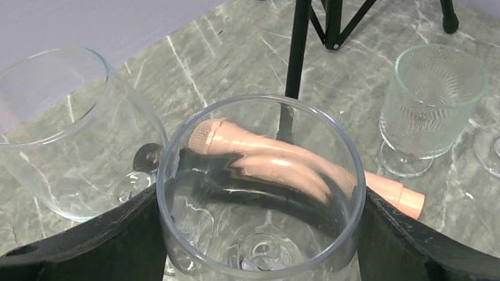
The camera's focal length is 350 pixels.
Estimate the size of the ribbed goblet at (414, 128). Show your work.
Physical size ≈ 12.7 cm
Endpoints: (393, 172), (454, 49)
Apparent size = √((454 − 393)² + (172 − 49)²) = 137 px
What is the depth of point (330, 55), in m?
0.441
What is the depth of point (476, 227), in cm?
30.5
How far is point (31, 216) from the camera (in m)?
0.344
